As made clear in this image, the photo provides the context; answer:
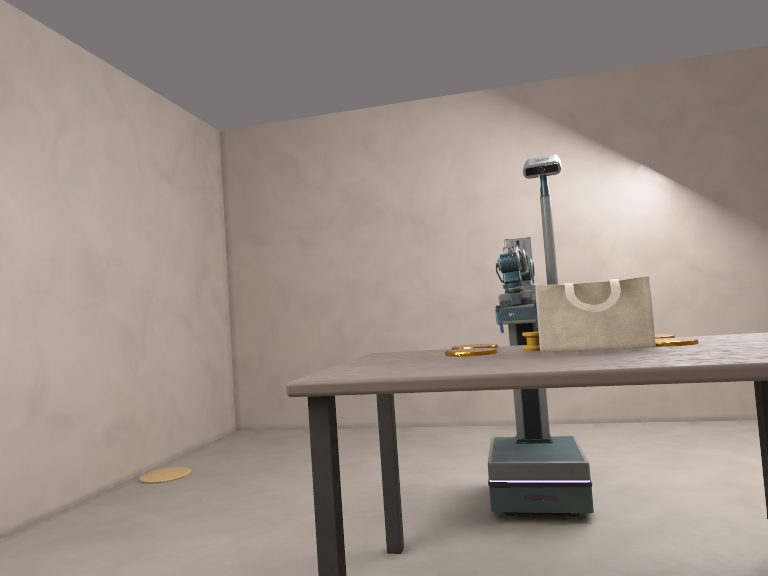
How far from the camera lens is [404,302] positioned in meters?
4.50

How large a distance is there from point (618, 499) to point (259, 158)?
3.83 meters

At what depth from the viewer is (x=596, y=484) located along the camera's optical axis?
9.075 ft

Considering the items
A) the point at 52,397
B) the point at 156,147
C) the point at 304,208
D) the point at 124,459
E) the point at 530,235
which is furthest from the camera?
the point at 304,208

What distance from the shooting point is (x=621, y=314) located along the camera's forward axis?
1.71m

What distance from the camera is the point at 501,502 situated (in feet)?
7.84

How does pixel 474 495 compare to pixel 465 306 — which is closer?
pixel 474 495

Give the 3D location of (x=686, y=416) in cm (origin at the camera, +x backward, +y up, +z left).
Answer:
(-399.4, -94.6, -222.7)

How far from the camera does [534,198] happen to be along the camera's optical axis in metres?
4.29

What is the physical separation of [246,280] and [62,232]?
1859 mm

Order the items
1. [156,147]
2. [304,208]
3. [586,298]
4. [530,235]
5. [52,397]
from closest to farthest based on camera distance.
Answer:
[586,298], [52,397], [156,147], [530,235], [304,208]

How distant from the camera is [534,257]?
4.27 metres

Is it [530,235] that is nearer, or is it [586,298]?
[586,298]

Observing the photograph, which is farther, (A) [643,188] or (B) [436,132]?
(B) [436,132]

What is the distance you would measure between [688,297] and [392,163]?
2.51 m

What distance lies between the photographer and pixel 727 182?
3.98 m

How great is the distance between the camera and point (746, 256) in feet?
12.93

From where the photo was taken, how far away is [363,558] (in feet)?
6.91

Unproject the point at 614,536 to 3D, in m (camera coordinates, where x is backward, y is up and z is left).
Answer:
(-2.147, -0.984, -0.912)

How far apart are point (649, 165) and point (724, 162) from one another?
0.51 meters

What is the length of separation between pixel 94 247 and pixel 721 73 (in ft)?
14.85

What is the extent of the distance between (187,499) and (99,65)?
8.981 feet

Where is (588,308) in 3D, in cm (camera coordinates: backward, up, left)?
(-161.0, -6.1, -60.7)
